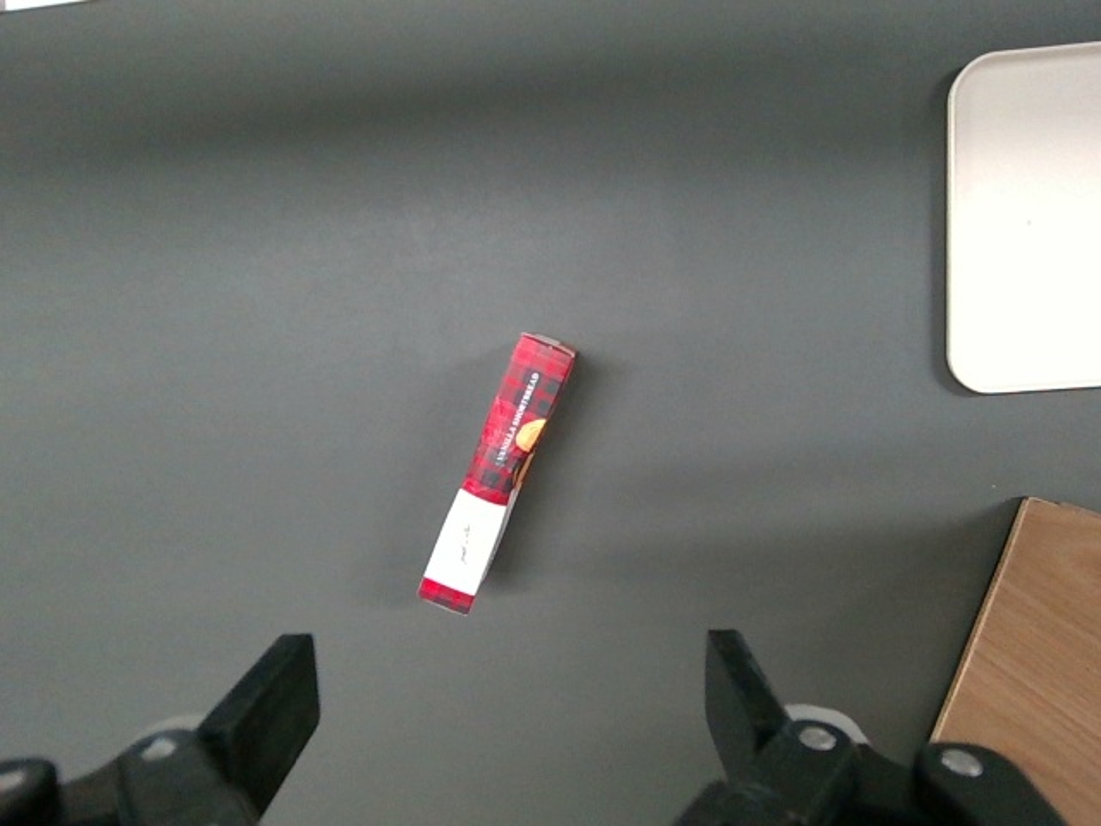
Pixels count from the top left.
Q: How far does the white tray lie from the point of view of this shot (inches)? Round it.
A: 20 inches
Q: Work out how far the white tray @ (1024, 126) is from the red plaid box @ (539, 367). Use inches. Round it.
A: 17 inches
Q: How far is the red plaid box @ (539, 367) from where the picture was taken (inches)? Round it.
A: 19 inches
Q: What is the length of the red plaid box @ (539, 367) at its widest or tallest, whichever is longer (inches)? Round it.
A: 8 inches
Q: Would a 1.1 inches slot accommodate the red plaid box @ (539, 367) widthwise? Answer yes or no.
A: no
